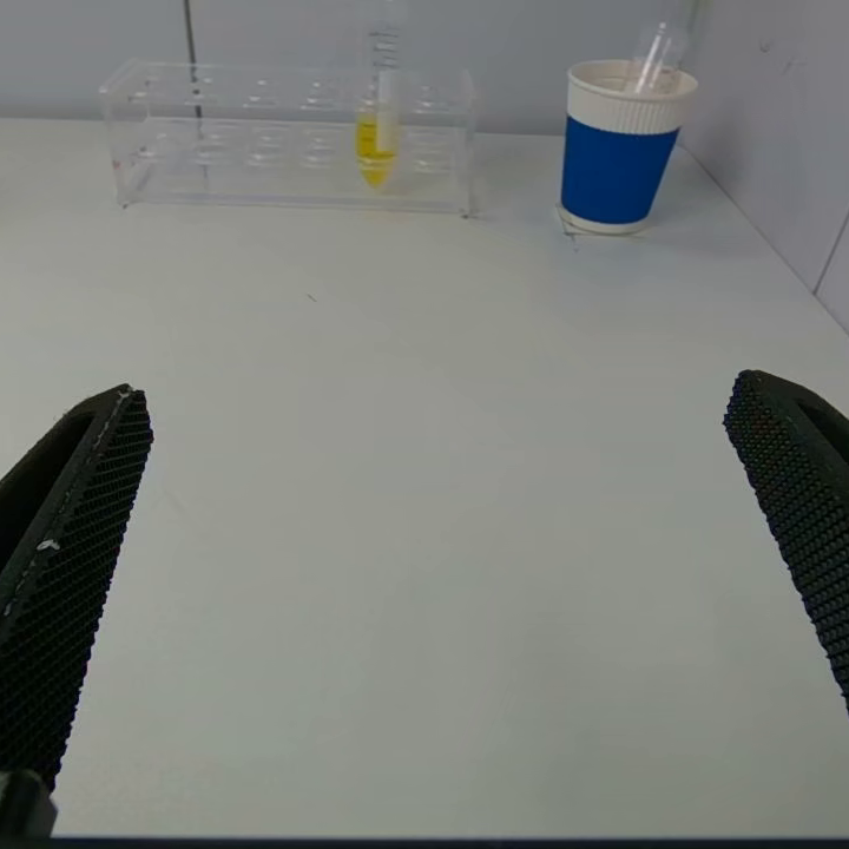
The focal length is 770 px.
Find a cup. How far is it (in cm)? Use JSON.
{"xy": [623, 122], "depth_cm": 44.9}
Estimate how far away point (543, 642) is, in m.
0.26
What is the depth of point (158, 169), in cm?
53.0
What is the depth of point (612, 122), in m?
0.45
